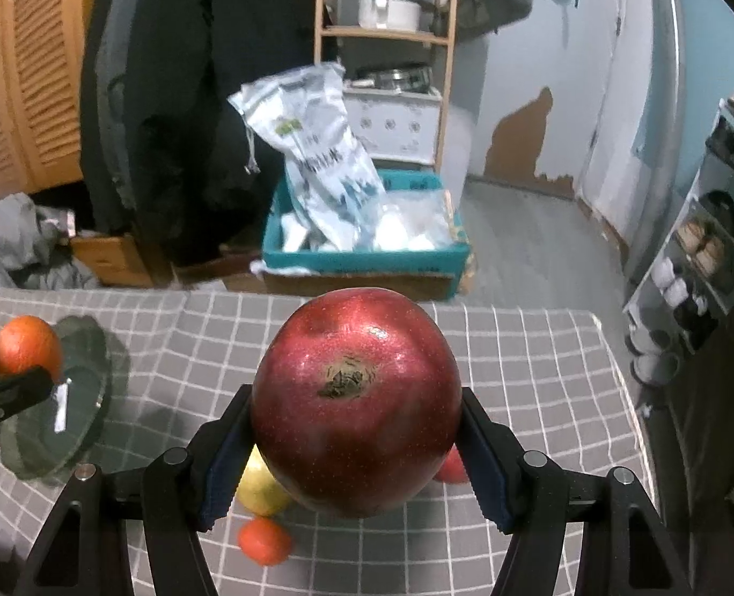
Distance, the surface at (231, 107) to the big red apple at (357, 401) (inches)? Number only.
Answer: 24.4
I want to know how far the big red apple at (357, 401) is from the camera. Give it in inches. Number only.
Answer: 3.0
Identify whichever of the surface at (273, 86) and the surface at (267, 284) lies farther from the camera.
Answer: surface at (267, 284)
What's the range from the camera to the surface at (286, 159) (inches)? Number only.
Answer: 20.2
Which is nearer to us in this shot, the surface at (186, 353) or the surface at (302, 196)?
Answer: surface at (186, 353)
Who is nearer to the camera, the surface at (213, 494) or the surface at (231, 107)?
Answer: surface at (213, 494)
